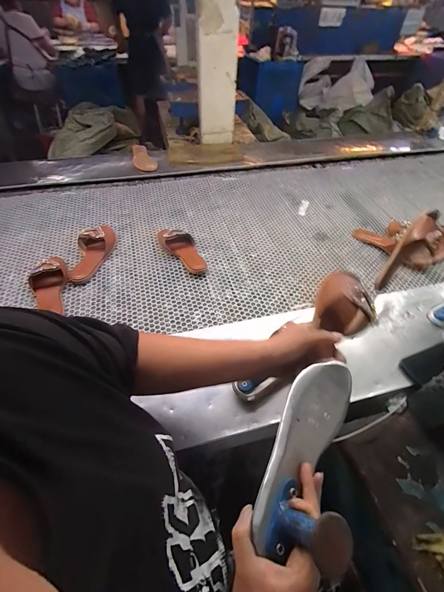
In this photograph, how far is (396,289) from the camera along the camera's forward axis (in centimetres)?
81.7

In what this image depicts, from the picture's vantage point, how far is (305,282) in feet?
2.74

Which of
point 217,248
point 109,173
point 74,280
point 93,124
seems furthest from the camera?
point 93,124

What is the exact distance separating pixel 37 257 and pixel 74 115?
1767 mm

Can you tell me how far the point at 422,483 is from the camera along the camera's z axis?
50.7cm

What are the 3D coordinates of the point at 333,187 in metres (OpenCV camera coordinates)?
(0.483, -0.468, 1.220)

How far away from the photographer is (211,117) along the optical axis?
129.9 centimetres

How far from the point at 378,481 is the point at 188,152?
1463 millimetres

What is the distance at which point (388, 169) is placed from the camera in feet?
4.40

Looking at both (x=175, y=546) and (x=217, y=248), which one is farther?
(x=217, y=248)

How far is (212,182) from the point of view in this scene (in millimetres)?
1216

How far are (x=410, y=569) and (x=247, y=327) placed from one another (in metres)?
0.50

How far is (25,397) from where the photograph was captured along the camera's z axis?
19.8cm

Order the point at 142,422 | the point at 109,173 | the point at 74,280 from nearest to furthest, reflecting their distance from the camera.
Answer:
the point at 142,422, the point at 74,280, the point at 109,173

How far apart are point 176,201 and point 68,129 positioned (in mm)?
1510

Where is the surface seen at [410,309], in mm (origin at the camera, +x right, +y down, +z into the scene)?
(495, 36, 741)

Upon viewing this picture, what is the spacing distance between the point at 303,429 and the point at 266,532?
0.390 feet

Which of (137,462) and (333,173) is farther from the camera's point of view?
(333,173)

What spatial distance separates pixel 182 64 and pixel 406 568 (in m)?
2.36

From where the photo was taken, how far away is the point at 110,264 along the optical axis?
0.86 metres

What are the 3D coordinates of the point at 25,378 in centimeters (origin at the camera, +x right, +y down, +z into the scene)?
(-14.2, 5.9, 20.4)

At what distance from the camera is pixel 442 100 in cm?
135.8

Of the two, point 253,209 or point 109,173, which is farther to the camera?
point 109,173
